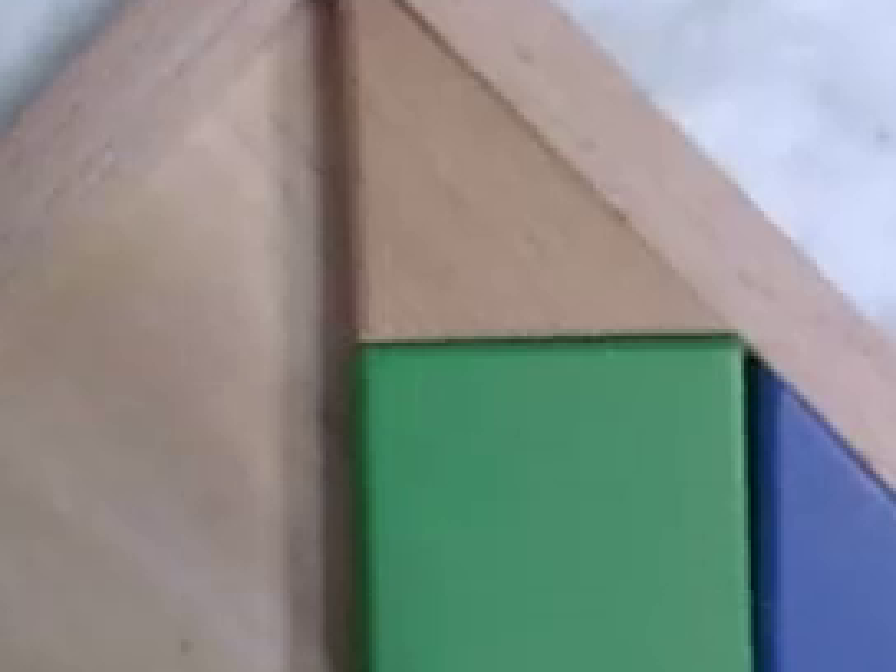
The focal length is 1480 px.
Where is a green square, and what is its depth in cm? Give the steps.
Position in the image: (558, 532)
Edges: (365, 543), (747, 531)
Apparent size = √((747 − 365)² + (543 − 531)²) = 382 px
Real size ≈ 3.4 cm
Depth = focal length × real size / apparent size = 1480 × 3.4 / 382 = 13.2 cm
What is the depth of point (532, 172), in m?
0.13
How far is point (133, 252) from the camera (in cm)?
13.5
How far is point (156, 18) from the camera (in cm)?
13.1
